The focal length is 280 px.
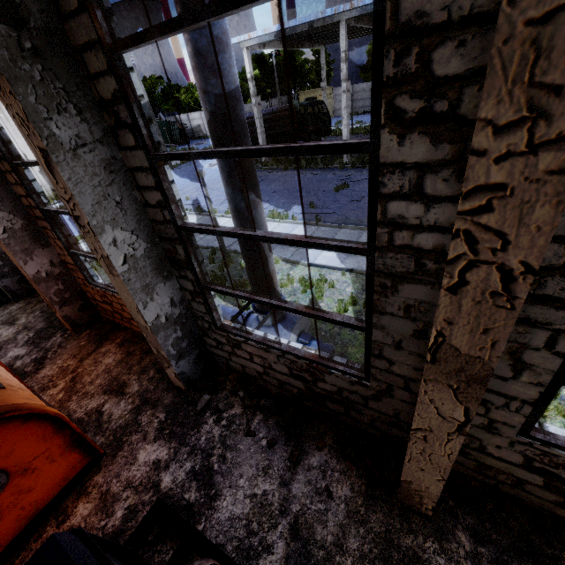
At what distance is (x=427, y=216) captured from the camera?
2.30m

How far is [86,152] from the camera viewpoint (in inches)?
136

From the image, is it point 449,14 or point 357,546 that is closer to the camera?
point 449,14

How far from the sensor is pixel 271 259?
17.6ft

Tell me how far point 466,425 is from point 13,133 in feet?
107

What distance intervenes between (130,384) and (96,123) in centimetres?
516

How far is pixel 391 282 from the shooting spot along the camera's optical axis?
2812 millimetres

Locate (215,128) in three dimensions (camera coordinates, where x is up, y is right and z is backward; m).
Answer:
(2.17, -0.94, -3.97)

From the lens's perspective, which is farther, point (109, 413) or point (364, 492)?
point (109, 413)

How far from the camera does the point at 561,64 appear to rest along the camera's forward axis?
1.02 metres

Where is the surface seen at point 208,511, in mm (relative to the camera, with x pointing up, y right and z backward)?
(-3345, -1076, -4125)

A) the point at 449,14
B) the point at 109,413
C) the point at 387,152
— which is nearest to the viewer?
the point at 449,14

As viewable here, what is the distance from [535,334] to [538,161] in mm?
1867

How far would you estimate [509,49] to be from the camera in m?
1.06

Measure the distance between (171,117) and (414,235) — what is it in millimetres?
56683

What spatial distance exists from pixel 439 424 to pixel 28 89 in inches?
202

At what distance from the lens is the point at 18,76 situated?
111 inches

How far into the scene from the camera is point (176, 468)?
466cm

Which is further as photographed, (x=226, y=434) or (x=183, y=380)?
(x=183, y=380)

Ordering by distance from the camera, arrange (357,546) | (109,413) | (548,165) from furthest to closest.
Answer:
(109,413)
(357,546)
(548,165)

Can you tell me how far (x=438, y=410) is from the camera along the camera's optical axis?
2.36 meters

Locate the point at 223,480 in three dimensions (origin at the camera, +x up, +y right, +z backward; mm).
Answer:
(-3072, -910, -4379)

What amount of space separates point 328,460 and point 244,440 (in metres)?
1.43
